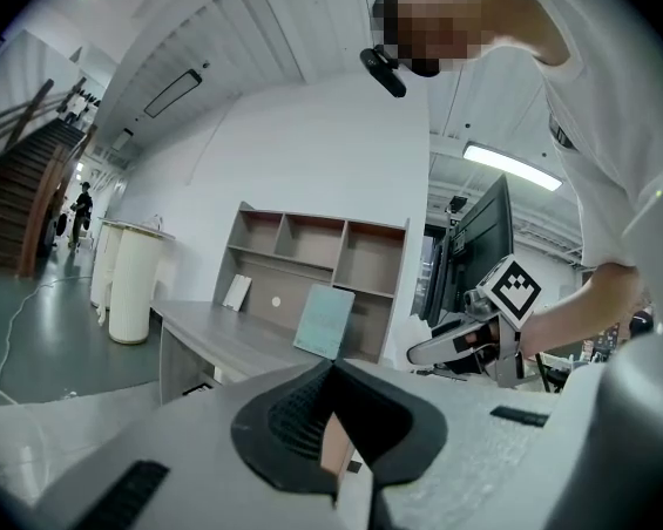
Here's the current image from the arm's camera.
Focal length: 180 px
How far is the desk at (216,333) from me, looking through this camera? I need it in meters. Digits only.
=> 0.516
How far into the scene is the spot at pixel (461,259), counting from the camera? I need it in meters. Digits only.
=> 1.016
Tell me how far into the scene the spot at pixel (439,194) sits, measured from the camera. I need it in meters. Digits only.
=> 2.425
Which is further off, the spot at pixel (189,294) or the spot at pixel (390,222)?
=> spot at pixel (189,294)
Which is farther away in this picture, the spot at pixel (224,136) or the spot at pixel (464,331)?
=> spot at pixel (224,136)
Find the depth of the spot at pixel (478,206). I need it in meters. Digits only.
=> 0.880
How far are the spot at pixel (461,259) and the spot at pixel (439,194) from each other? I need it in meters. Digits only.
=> 1.951
